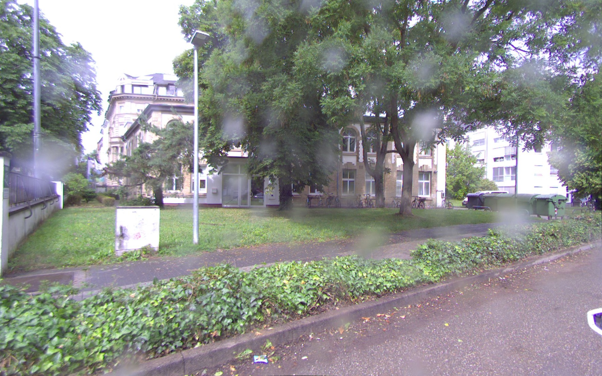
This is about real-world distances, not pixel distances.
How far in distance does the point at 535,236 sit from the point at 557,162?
119 ft

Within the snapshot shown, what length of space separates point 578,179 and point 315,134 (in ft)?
103

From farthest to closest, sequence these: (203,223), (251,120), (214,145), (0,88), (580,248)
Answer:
1. (0,88)
2. (214,145)
3. (251,120)
4. (203,223)
5. (580,248)

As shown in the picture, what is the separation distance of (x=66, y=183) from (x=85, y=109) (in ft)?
30.3

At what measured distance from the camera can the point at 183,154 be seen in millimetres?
17961

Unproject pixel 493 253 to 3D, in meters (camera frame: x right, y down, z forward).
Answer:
(3.57, 1.15, 5.81)

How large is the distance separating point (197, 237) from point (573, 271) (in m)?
8.31

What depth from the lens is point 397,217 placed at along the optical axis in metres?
13.6

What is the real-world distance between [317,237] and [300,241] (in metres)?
0.69

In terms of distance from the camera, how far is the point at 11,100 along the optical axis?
2239 centimetres

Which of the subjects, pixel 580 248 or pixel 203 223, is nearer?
pixel 580 248

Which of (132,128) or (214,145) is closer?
(214,145)

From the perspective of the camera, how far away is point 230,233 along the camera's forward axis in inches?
349

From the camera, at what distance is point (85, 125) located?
2986 centimetres

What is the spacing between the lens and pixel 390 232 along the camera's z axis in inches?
400

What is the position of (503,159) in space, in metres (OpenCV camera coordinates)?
(32.07, -4.68, 49.39)

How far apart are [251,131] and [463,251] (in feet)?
30.7

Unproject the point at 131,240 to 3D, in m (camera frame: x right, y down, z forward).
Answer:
(-3.47, 0.98, 6.25)

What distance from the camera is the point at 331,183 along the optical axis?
2679cm

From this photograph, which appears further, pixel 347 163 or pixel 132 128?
pixel 132 128

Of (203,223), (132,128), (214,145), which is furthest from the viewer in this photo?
(132,128)

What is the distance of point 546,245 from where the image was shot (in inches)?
286

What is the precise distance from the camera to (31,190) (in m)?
9.93
